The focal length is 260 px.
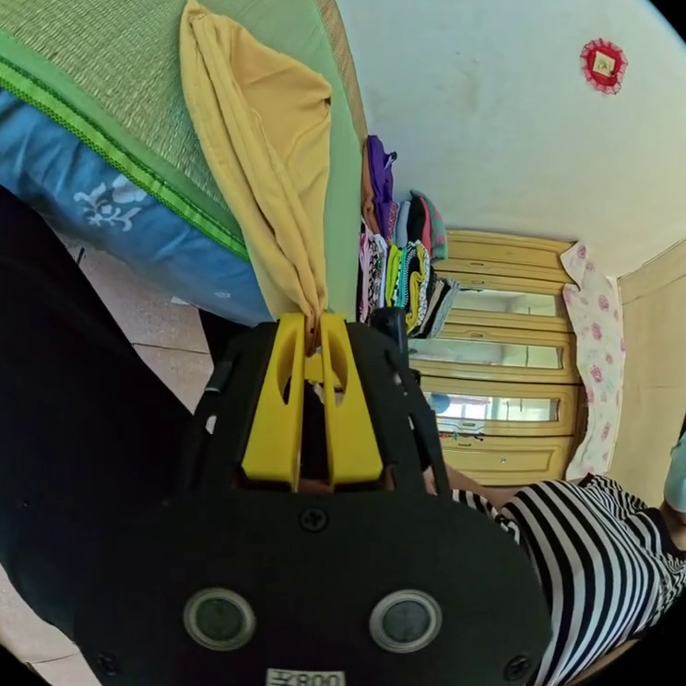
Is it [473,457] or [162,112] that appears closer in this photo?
[162,112]

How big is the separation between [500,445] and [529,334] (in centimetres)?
107.0

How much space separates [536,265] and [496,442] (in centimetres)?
171.5

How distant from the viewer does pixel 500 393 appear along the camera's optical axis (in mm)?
2190

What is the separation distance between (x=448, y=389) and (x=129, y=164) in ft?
8.13

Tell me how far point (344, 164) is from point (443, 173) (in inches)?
47.20

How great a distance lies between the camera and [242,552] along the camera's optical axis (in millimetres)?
42

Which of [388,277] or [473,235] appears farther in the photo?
[473,235]

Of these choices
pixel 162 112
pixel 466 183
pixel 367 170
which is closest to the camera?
pixel 162 112

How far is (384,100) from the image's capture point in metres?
1.01

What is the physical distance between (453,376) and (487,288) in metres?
0.86

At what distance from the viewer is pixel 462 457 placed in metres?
2.15

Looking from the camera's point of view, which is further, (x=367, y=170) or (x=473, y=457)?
(x=473, y=457)

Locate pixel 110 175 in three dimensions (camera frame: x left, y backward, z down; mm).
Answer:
(215, -146, -156)

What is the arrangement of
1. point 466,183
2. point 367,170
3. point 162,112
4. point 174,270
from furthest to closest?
point 466,183 > point 367,170 > point 174,270 > point 162,112

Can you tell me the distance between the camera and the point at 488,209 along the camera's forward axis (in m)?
1.91

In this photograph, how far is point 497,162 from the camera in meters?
1.35

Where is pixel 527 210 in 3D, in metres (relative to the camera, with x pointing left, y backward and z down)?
(-1.665, -1.786, -1.107)

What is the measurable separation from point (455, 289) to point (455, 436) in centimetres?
129.6

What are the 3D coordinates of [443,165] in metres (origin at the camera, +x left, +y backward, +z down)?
(-0.741, -1.489, -1.210)

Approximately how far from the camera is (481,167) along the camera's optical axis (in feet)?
4.71

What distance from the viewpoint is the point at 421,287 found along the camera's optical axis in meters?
1.26

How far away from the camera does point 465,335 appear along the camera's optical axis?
225.4 cm
